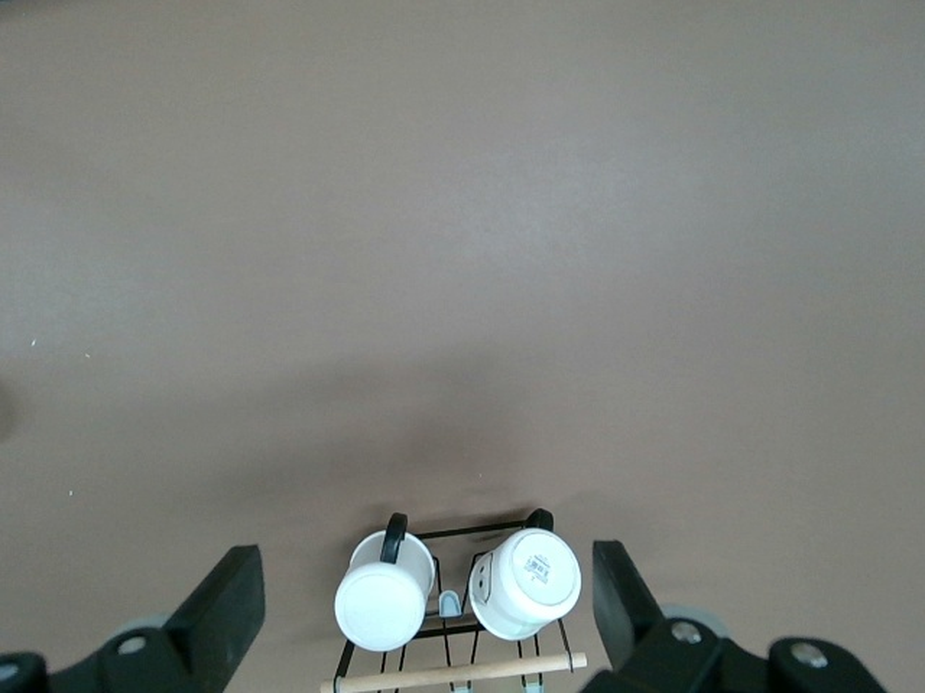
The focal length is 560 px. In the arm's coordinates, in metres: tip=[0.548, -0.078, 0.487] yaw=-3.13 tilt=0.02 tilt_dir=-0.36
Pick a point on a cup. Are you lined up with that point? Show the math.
Cup: at (380, 602)
Going straight down, the gripper lands at: (461, 355)
Offset right in the image ≈ -0.076 m
Offset up in the image ≈ -0.216 m
Image right, in the arm's axes = (cos(yaw), sin(yaw)) = (cos(-3.13), sin(-3.13)) = (-1.000, -0.012)
Image up, in the arm's axes = (-sin(yaw), cos(yaw)) = (0.012, -1.000)
Move = offset right × image right + offset up × image up = -0.076 × (-1.000, -0.012) + (-0.216) × (0.012, -1.000) = (0.073, 0.217) m
Goal = tip + move = (0.548, -0.078) + (0.073, 0.217) = (0.621, 0.139) m
Length of the move = √(0.073² + 0.217²) = 0.229 m
Lined up (within 0.02 m)? 0.229 ≥ 0.02, so no
